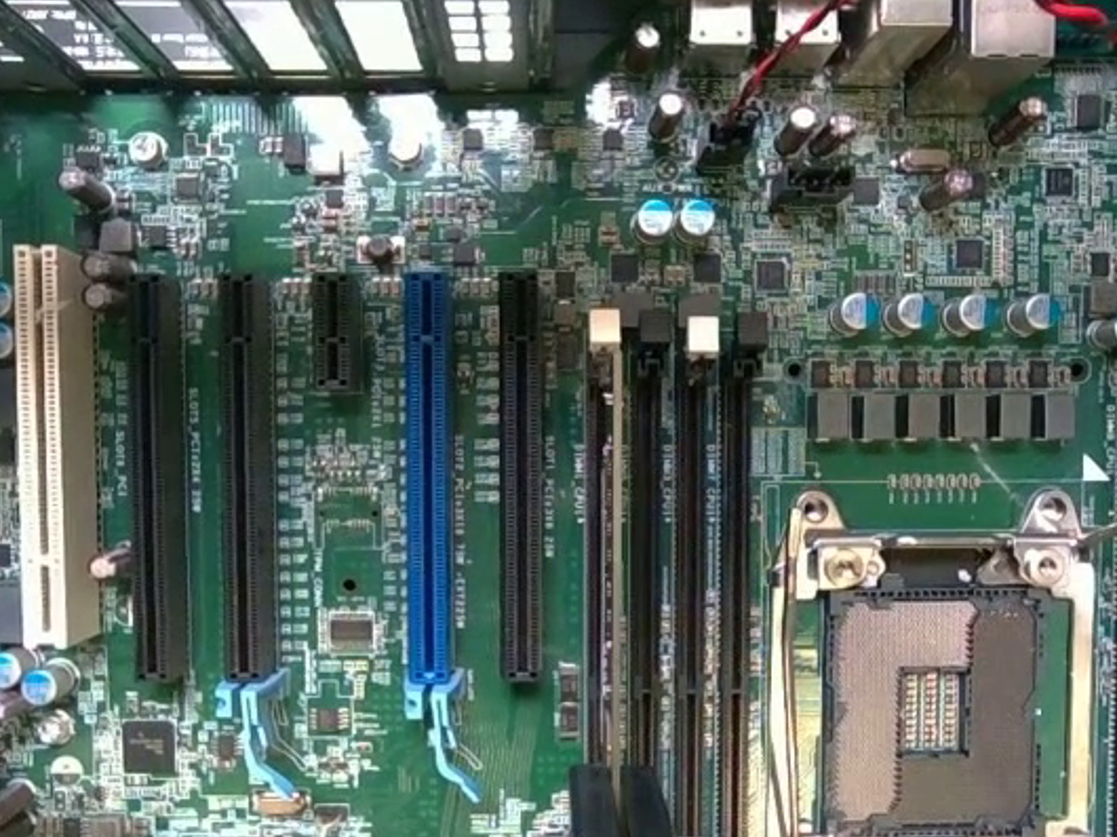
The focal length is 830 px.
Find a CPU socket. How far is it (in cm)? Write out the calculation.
Location: (930, 705)
Opposite edges: (769, 693), (1093, 691)
Size in the image = √((1093 - 769)² + (693 - 691)²) = 324 px
Physical size ≈ 7.8 cm
Depth = focal length · physical size / size in the image = 830 · 7.8 / 324 = 20.0 cm
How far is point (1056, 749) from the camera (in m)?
0.195
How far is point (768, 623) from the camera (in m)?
0.192
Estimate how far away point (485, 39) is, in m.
0.166
